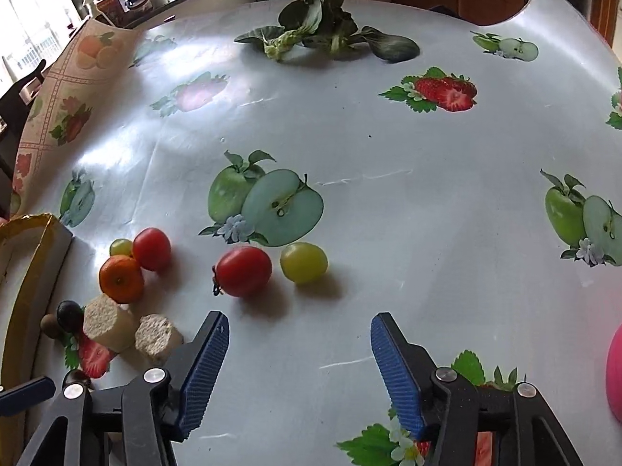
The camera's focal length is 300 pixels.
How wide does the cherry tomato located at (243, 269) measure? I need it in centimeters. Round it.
~3 cm.

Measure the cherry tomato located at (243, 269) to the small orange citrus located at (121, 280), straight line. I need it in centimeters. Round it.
~10 cm.

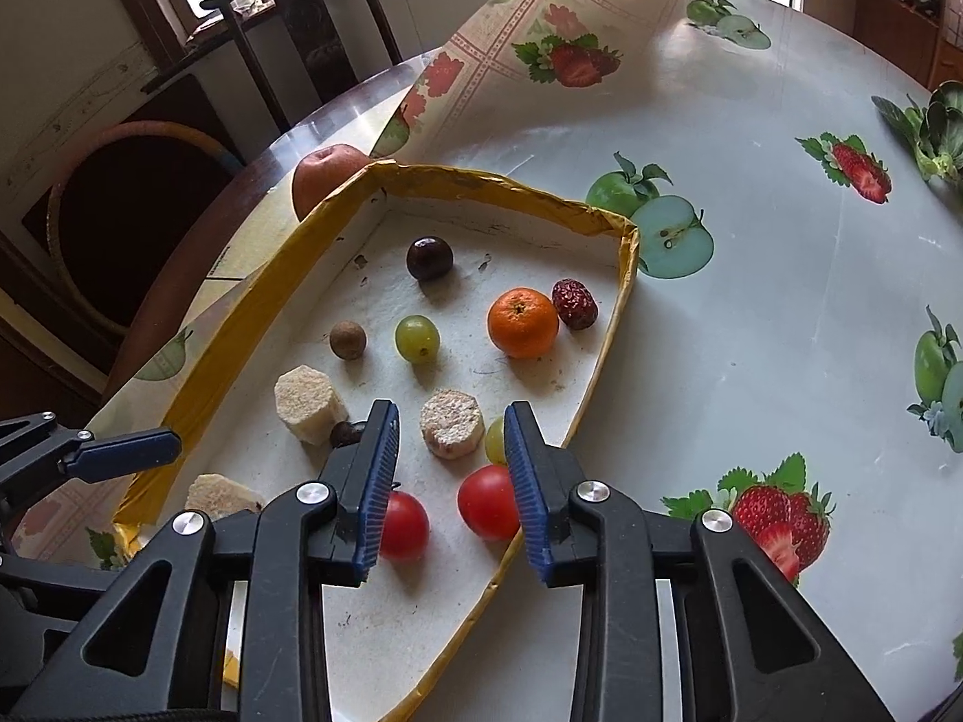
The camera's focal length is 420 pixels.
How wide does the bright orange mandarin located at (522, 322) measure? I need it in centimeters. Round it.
~3 cm.

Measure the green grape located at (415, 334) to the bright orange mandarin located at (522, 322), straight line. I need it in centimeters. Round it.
~6 cm.

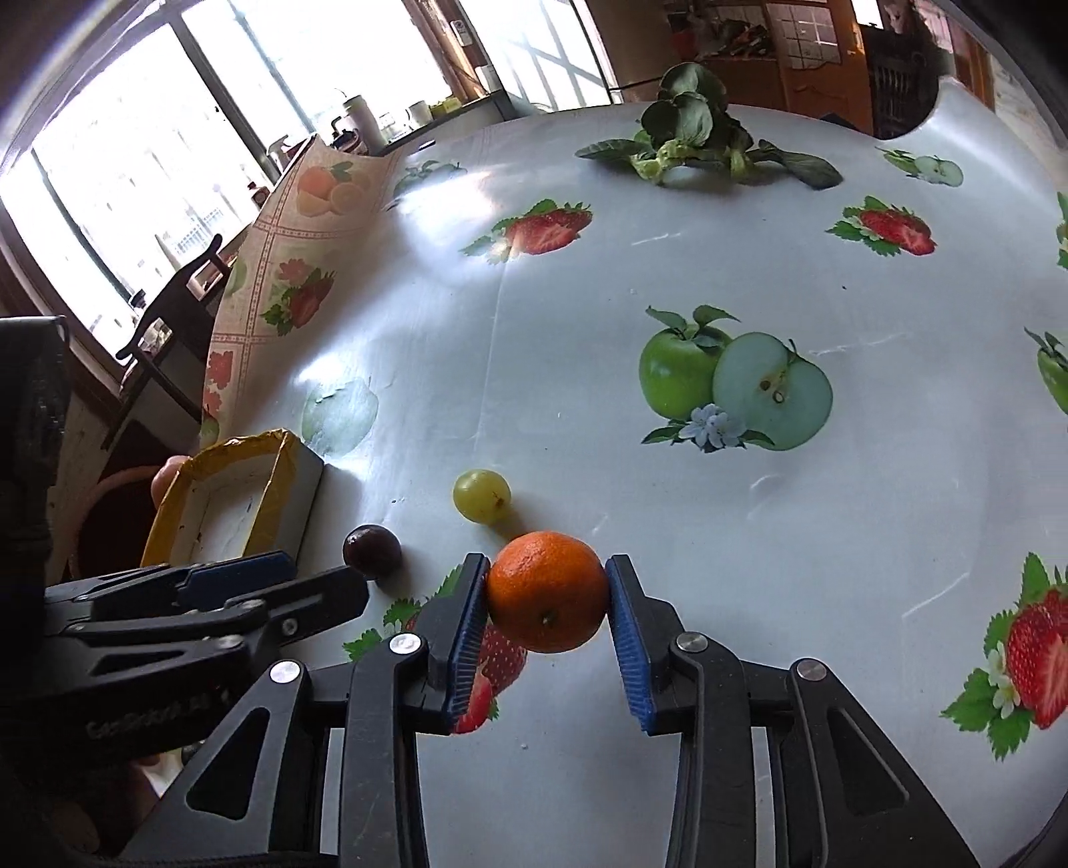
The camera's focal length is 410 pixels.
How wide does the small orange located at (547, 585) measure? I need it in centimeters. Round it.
~3 cm.

